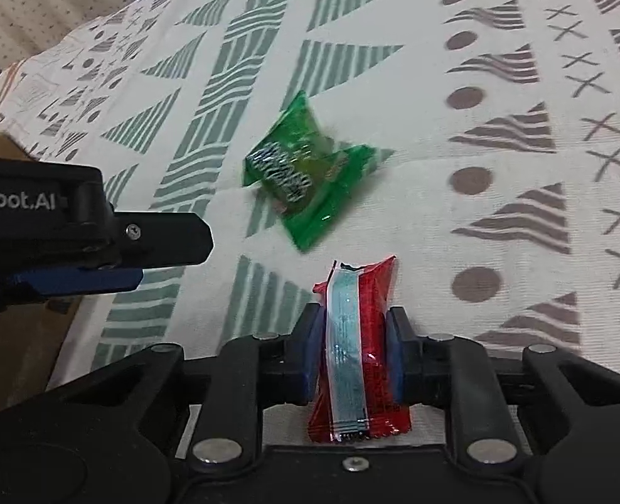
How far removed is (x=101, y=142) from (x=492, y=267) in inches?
12.69

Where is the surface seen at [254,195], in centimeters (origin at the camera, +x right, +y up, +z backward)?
(-2.8, 2.8, -23.2)

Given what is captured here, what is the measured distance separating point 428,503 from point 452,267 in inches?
4.94

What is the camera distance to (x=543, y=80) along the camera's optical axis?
189mm

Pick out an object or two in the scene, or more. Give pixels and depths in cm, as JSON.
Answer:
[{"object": "red snack packet", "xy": [360, 343], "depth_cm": 12.9}]

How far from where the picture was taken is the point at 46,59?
61.2cm

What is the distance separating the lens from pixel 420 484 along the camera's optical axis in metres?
0.053

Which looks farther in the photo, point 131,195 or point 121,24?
point 121,24

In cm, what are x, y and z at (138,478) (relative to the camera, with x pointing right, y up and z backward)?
(-2.3, -3.0, -5.3)

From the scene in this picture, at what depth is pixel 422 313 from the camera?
16.2cm

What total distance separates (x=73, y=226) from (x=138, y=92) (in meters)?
0.331

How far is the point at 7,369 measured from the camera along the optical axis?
0.204 m

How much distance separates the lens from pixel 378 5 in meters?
0.278

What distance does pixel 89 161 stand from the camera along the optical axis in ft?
1.129

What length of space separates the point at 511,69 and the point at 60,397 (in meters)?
0.223

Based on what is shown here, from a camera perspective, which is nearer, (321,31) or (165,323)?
(165,323)

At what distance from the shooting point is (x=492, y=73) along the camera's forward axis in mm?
204
